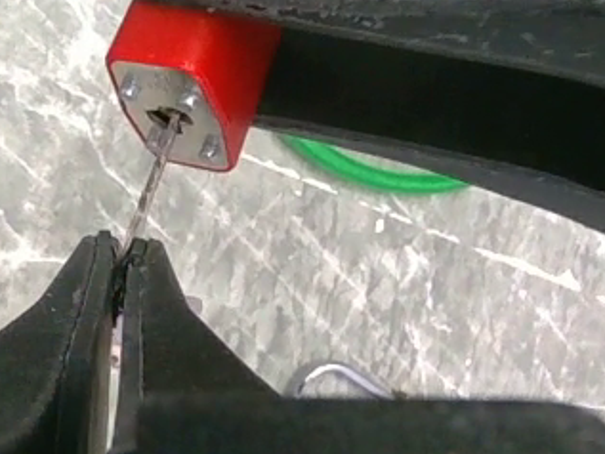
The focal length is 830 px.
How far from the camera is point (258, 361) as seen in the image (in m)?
0.481

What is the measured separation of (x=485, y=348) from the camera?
571 millimetres

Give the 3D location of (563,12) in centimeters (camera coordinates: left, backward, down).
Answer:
(-2.8, -9.6, -2.4)

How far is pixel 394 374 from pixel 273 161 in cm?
16.4

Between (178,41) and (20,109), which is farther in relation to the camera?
(20,109)

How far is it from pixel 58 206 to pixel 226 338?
4.94 inches

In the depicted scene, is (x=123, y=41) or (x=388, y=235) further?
(x=388, y=235)

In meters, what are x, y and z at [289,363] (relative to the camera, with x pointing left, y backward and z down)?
(0.010, -0.492, 0.078)

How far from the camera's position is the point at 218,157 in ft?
0.478

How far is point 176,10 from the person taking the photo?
0.127 meters

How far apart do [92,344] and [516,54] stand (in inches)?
2.42

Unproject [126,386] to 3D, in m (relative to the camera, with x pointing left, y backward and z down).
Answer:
(0.018, -0.082, 0.016)

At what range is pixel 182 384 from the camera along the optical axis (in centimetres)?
8.3

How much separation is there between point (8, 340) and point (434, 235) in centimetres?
44.9

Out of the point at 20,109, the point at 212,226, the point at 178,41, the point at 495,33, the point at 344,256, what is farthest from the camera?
the point at 344,256

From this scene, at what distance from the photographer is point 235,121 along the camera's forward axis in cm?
14.0

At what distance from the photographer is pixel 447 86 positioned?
0.468 feet

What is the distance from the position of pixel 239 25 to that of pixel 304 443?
0.352 feet

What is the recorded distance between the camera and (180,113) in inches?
5.33

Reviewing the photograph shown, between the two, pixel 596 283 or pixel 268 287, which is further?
pixel 596 283

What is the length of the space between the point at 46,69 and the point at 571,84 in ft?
0.970

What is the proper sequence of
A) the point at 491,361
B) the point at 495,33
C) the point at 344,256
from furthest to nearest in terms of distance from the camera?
the point at 491,361 > the point at 344,256 > the point at 495,33

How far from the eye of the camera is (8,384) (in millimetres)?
79
